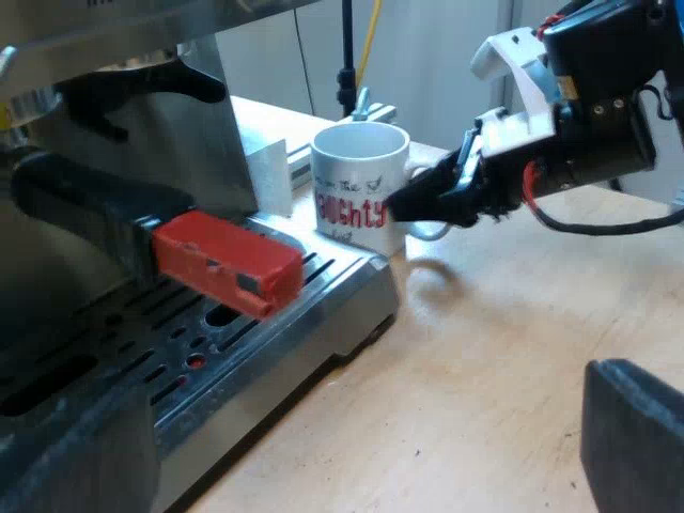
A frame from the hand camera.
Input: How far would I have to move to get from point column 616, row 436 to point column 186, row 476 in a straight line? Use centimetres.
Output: 26.7
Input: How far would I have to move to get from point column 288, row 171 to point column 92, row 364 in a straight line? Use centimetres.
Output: 28.1
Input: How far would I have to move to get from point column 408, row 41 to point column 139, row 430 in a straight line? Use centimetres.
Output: 153.2
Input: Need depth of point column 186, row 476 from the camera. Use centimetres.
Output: 32.8
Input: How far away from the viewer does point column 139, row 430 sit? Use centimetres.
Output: 11.4
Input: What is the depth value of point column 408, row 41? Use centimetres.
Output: 152.5
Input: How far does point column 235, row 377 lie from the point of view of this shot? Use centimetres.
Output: 35.5
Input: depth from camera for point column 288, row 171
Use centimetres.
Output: 59.2
